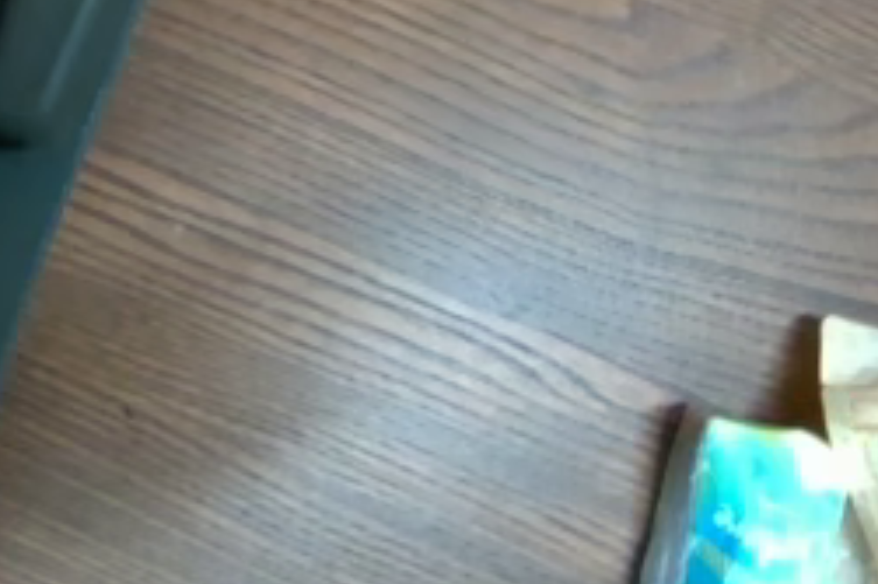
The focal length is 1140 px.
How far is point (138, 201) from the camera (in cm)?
37.6
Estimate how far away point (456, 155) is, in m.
0.39
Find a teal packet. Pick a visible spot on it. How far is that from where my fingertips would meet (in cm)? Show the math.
Where the fingertips would meet: at (346, 532), depth ≈ 9.5 cm
Teal packet: at (746, 526), depth ≈ 35.2 cm
Ahead = object depth − fingertip depth = 35.2 − 9.5 = 25.7 cm
Right of the fingertips ≈ 12.2 cm
Down from the fingertips ≈ 9.0 cm
Distance = √(ahead² + right² + down²) = √(25.7² + 12.2² + 9.0²) = 29.8 cm
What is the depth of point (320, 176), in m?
0.38
